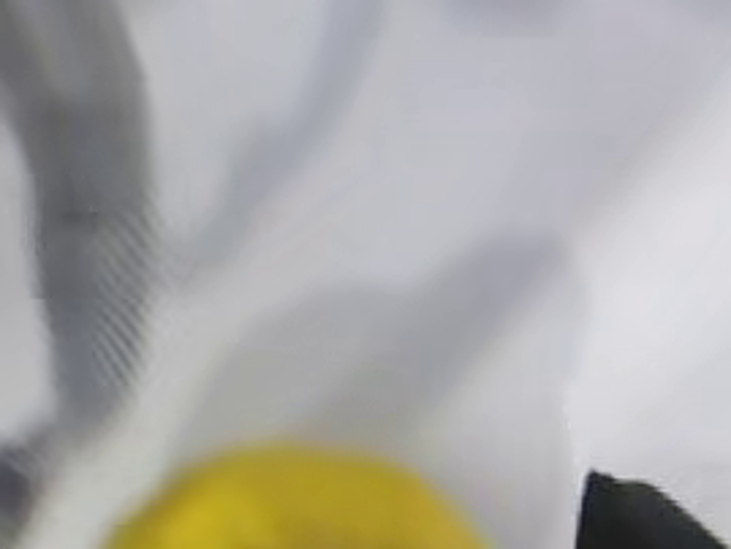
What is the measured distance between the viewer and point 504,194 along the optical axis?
0.967ft

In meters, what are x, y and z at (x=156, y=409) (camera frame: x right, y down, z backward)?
(-0.046, 0.029, -0.287)

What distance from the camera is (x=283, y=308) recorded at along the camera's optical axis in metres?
0.290

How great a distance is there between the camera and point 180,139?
0.985ft

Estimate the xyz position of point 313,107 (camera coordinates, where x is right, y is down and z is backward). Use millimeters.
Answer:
(-12, -38, -301)

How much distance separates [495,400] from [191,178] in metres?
0.084

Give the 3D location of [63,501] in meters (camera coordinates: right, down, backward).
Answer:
(-0.065, 0.049, -0.284)

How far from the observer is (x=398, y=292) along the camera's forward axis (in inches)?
11.42

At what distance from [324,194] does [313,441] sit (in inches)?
2.17

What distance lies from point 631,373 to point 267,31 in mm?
111

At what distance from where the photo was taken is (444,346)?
0.287 metres

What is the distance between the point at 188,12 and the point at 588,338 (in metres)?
0.117

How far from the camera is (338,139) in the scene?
29.9 cm

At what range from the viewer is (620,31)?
0.304m

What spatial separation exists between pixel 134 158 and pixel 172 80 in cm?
2.1

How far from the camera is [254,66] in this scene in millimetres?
304

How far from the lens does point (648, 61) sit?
0.991ft

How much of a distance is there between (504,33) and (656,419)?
0.092 metres
